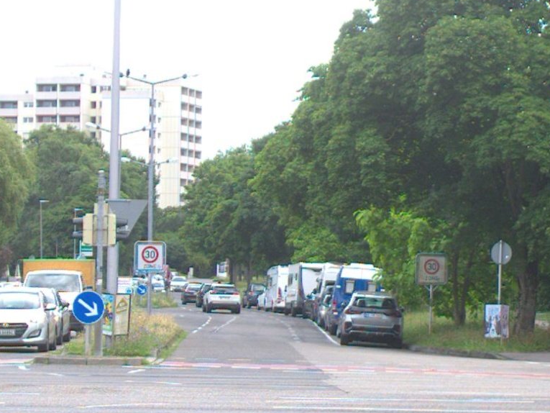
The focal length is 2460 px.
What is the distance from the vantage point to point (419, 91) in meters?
66.8

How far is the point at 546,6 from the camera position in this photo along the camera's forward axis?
7508 cm

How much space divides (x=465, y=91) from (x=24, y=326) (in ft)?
54.0

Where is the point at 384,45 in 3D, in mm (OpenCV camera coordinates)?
(2980, -4365, 67721)

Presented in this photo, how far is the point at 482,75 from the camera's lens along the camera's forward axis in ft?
213

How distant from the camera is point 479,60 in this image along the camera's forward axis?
2545 inches

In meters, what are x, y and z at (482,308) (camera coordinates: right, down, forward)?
(6.69, 3.27, 79.61)

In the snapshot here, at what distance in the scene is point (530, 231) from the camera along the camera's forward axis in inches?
2726

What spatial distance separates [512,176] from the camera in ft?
231

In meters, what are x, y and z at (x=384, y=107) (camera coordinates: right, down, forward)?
(2.96, -2.67, 67.09)

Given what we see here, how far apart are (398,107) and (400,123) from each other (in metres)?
2.88

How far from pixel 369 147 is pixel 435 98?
2370 millimetres

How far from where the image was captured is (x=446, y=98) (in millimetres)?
65467

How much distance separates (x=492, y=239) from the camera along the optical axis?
225 ft

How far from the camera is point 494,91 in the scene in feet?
212
